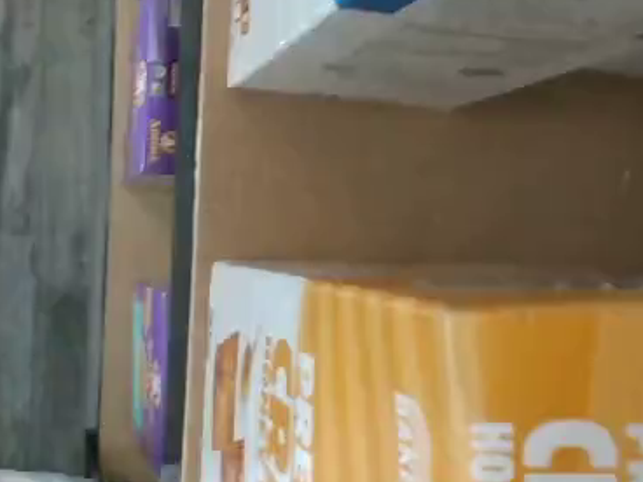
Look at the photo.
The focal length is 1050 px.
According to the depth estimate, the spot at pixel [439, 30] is twenty-one centimetres from the camera.
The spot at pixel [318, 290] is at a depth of eighteen centimetres.
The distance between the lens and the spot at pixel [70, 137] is one hundred three centimetres.
